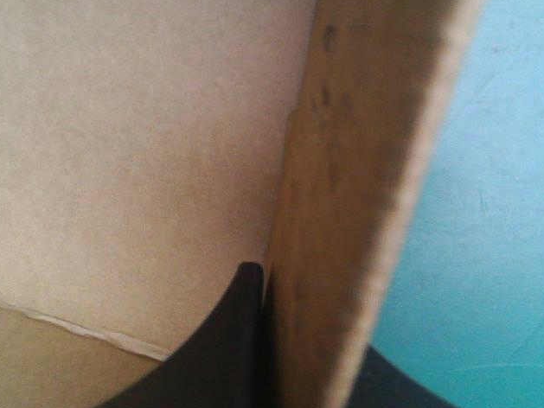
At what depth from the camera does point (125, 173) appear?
0.171 meters

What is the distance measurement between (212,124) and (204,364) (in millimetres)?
105

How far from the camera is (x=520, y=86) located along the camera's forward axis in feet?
0.510

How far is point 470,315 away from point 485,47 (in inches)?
4.18

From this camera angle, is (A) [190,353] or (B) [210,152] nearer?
(A) [190,353]

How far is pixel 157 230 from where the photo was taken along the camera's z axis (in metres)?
0.177

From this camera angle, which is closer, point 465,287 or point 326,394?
point 326,394

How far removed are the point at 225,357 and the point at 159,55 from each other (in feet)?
0.391

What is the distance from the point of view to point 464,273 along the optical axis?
17.7 cm

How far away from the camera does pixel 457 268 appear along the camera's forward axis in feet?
0.579

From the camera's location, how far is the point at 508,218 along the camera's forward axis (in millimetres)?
168

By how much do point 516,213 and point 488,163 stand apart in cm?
2.3

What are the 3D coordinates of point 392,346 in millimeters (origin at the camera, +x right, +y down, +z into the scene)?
(52, 62, 190)

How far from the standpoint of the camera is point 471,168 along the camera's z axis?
0.165 m

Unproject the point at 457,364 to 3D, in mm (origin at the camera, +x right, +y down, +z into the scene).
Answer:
(80, 68, 189)

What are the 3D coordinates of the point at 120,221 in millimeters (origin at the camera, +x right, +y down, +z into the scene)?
(-63, 7, 178)

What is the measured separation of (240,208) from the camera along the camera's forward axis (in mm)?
169

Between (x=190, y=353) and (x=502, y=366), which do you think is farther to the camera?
(x=502, y=366)

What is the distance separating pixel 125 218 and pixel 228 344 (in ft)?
0.367

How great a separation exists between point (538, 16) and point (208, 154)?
0.128m

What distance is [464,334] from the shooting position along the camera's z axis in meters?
0.185
